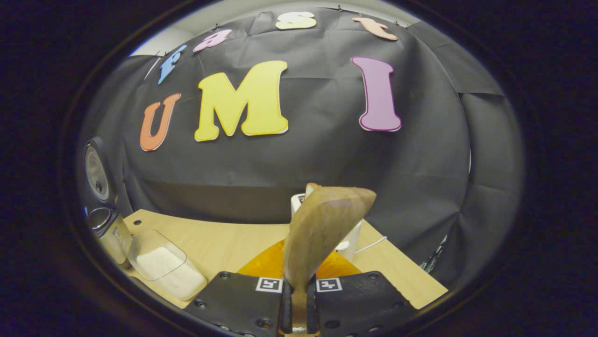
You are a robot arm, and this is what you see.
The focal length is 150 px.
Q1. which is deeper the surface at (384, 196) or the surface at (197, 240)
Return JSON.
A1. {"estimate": "surface at (384, 196)"}

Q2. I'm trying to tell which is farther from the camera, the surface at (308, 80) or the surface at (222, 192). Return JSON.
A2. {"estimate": "surface at (222, 192)"}

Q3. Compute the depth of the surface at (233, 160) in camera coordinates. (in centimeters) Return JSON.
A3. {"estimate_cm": 46.0}

